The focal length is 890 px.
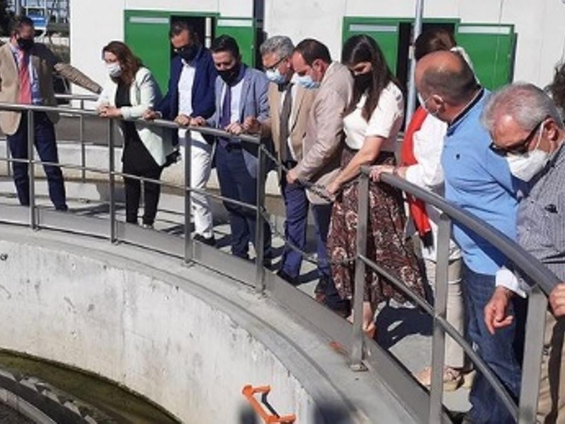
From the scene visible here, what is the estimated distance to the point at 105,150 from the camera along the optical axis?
9427mm

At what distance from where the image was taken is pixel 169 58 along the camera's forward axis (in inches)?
622

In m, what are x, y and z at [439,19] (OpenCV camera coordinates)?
(2.66, -3.24, 15.07)

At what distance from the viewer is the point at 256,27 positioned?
50.7 ft

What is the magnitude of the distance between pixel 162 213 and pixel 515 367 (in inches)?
183

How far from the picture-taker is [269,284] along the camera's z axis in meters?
5.05

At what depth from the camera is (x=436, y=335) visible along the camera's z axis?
10.3 ft

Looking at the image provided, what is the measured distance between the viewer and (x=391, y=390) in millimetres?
3700

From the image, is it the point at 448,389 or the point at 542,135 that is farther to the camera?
the point at 448,389

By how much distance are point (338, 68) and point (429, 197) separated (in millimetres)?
1567

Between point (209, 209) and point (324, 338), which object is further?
point (209, 209)

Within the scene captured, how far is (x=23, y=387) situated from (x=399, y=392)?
9.78 ft

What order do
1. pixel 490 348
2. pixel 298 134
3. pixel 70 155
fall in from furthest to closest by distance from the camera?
pixel 70 155 > pixel 298 134 > pixel 490 348

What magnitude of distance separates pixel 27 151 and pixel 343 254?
10.6 feet

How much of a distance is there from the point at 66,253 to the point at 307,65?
2.19 meters

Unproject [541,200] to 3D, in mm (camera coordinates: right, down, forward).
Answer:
(831, -36, 2864)

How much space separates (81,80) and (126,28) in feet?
27.9

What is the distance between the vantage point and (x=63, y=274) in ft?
19.3

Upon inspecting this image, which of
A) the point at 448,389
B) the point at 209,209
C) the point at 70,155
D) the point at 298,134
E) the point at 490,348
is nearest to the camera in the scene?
the point at 490,348

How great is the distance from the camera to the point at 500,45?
14.9 metres

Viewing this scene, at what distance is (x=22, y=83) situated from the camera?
22.1ft

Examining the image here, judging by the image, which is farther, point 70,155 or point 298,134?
point 70,155

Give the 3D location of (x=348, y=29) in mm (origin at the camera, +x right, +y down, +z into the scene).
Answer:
(1124, -3098, 15147)
